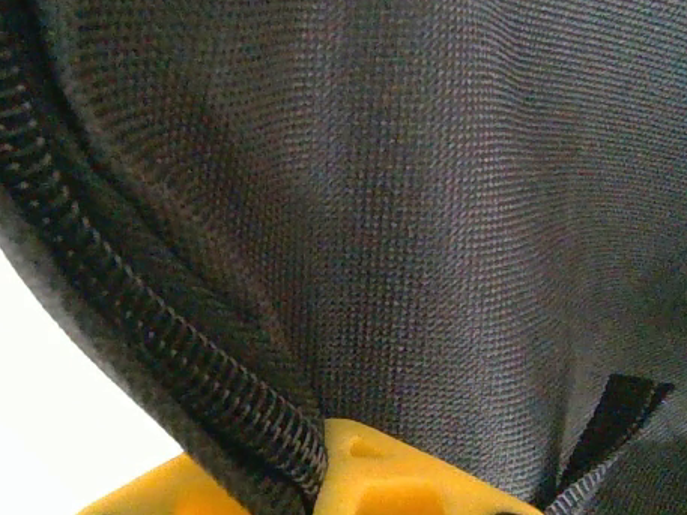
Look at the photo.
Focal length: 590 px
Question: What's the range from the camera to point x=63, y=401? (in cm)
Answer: about 16.6 centimetres

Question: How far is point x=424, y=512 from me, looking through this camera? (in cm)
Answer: about 7.2 centimetres

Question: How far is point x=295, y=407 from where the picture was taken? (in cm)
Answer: about 7.6 centimetres

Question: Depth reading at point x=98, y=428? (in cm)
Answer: about 17.3 centimetres

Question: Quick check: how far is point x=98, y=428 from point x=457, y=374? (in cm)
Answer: about 11.8 centimetres

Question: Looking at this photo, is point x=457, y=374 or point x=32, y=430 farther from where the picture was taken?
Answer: point x=32, y=430

